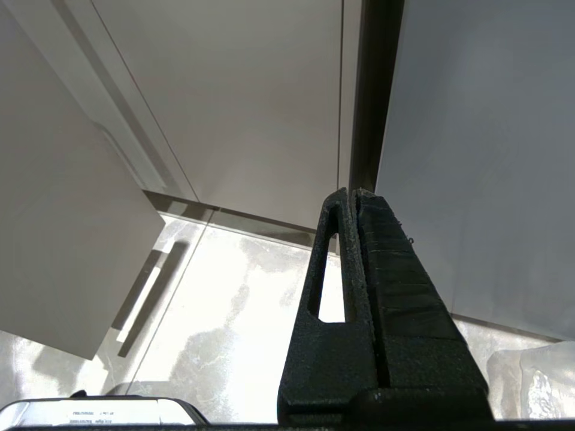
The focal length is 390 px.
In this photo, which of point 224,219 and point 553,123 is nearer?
point 553,123

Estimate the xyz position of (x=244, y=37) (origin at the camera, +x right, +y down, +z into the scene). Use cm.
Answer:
(-3.7, -15.3, 33.5)

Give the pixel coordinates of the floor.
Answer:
(226,323)

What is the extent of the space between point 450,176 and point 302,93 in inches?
6.26

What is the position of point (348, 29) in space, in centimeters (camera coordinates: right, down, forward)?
(4.7, -14.2, 28.9)

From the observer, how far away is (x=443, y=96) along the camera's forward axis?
0.288m

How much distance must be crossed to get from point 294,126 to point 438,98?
15.5 cm

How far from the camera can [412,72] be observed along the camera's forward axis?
0.285 metres

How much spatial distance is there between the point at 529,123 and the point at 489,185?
0.075 metres

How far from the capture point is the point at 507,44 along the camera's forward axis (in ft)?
0.790

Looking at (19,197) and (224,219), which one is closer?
(19,197)

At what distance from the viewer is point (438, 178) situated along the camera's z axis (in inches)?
14.02

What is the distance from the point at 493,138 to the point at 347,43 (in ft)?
0.460

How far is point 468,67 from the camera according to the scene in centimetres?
26.3

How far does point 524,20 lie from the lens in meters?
0.226

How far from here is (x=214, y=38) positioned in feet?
1.143

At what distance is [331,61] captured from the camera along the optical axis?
0.318 m

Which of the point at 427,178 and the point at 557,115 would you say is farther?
the point at 427,178
